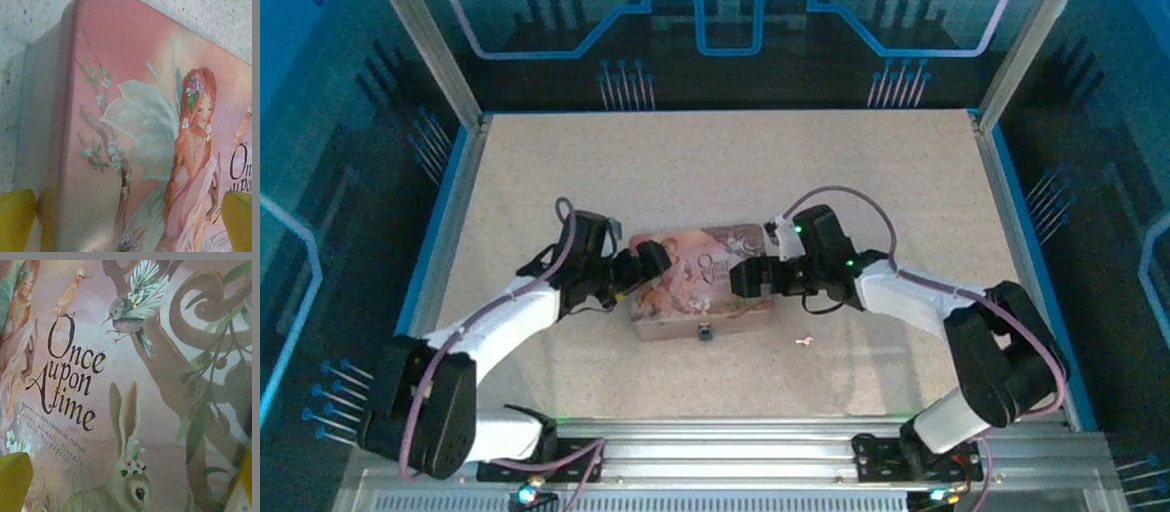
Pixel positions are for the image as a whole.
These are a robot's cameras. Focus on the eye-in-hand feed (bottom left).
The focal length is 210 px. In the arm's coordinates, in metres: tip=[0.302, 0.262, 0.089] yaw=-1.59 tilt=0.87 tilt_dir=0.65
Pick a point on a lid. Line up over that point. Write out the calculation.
Lid: at (163, 387)
Where the gripper would land: (134, 462)
Offset right in the image ≈ 0.017 m
Offset up in the image ≈ 0.031 m
Image right, in the arm's axes = (cos(yaw), sin(yaw)) = (cos(-1.59), sin(-1.59)) = (-0.019, -1.000)
Image up, in the arm's axes = (-sin(yaw), cos(yaw)) = (1.000, -0.019)
Move = offset right × image right + offset up × image up = 0.017 × (-0.019, -1.000) + 0.031 × (1.000, -0.019) = (0.031, -0.018) m
Target = tip + move = (0.302, 0.262) + (0.031, -0.018) = (0.333, 0.244) m
Length of the move = √(0.031² + (-0.018)²) = 0.036 m
Lined up already (within 0.02 m)? 0.036 ≥ 0.02, so no
